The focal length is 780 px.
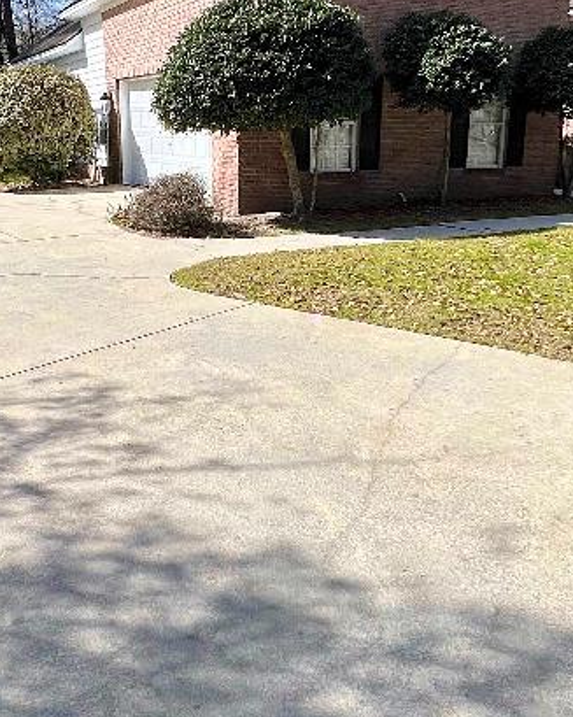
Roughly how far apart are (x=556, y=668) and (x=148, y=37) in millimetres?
13416

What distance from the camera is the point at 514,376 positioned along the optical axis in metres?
4.67

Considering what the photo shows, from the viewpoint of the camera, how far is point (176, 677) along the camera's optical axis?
85.3 inches

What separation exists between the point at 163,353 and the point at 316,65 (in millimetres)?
6022

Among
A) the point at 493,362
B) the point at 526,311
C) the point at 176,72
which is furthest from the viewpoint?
the point at 176,72

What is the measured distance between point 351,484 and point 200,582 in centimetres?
92

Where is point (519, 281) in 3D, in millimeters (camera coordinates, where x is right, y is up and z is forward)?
(2141, 719, 7251)

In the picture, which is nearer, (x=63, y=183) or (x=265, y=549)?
(x=265, y=549)

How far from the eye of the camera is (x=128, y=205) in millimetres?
10430

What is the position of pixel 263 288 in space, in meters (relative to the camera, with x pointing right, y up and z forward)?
(-0.20, 0.62, 6.78)

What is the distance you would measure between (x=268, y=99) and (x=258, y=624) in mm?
8194

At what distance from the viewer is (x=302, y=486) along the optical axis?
3.25 m

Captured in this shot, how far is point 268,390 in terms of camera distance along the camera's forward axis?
171 inches

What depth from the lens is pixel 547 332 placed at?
5.59 m

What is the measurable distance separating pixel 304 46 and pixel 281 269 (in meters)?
3.57

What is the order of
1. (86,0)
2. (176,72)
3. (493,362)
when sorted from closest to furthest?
(493,362), (176,72), (86,0)

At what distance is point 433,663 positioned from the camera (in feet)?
7.39

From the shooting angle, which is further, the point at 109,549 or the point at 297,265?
the point at 297,265

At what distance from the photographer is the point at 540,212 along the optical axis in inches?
505

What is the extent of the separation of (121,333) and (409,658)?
11.6 feet

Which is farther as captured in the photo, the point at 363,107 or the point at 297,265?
the point at 363,107

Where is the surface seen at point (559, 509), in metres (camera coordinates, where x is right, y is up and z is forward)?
(1.06, -0.58, 3.13)

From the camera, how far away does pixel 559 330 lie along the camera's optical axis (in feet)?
18.5
